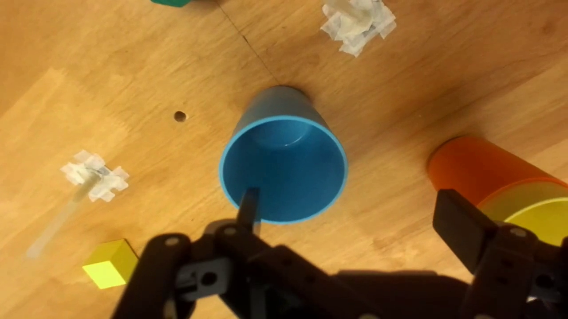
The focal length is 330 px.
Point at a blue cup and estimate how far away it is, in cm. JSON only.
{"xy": [285, 158], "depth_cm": 26.7}
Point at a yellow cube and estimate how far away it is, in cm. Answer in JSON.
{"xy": [109, 266], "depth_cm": 30.8}
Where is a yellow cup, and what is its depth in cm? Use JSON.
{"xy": [529, 205], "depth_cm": 19.0}
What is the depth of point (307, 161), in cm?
25.1
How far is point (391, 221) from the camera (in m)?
0.33
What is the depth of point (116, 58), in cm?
23.7
